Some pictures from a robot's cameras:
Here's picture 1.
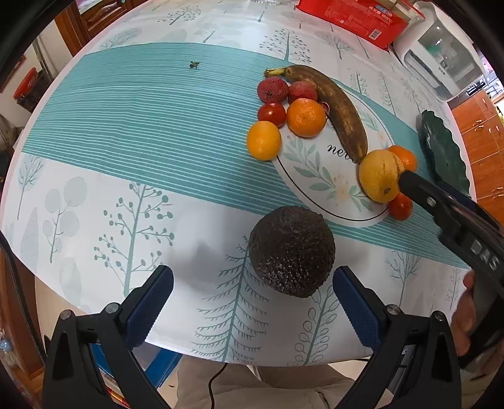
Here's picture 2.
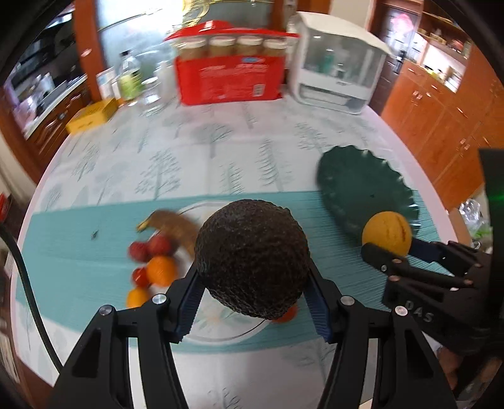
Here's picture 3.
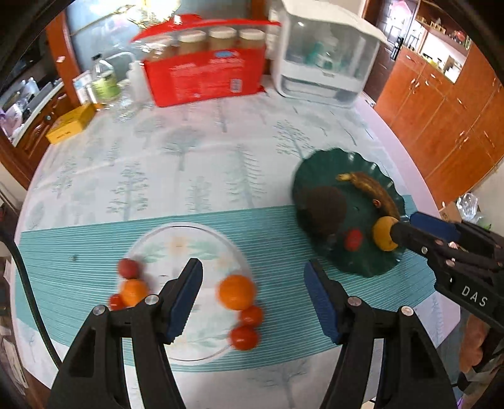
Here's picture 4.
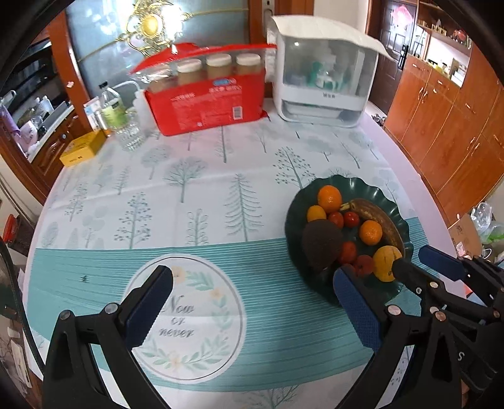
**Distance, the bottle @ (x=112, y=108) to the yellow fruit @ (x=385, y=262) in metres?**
0.757 m

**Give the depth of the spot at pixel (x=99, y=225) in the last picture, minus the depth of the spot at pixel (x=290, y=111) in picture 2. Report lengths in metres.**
-0.146 m

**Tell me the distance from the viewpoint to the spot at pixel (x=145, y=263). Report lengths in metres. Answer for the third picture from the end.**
0.227 m

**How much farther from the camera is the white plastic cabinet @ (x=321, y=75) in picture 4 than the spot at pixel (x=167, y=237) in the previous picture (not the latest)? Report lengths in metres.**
0.098 m

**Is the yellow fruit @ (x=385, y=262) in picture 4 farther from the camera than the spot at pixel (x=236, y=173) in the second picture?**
no

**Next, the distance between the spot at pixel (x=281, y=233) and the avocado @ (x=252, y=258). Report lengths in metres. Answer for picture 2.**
0.018 m

